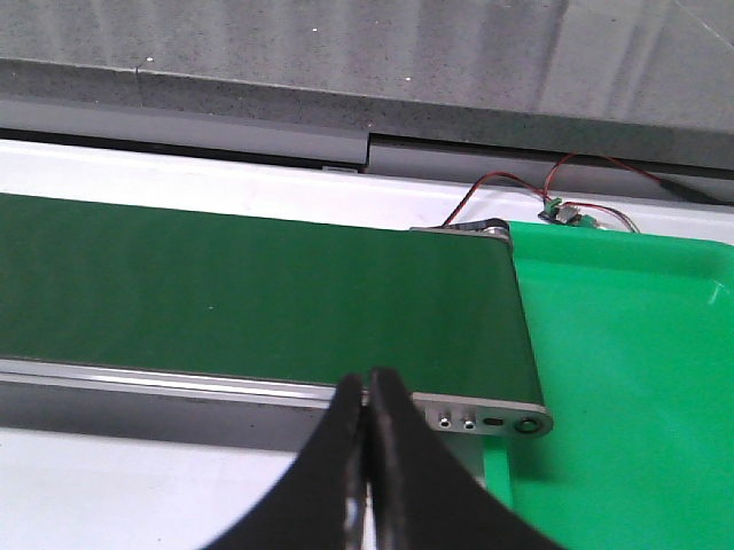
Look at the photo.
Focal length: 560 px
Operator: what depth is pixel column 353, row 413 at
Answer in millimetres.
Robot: 94 mm
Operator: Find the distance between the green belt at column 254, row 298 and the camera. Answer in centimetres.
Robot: 35.9 cm
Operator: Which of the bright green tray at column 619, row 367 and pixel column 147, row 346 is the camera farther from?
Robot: The bright green tray at column 619, row 367
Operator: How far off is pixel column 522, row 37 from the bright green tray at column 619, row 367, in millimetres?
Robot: 439 mm
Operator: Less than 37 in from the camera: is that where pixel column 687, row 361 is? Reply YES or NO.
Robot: YES
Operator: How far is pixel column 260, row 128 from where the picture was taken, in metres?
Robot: 0.571 m
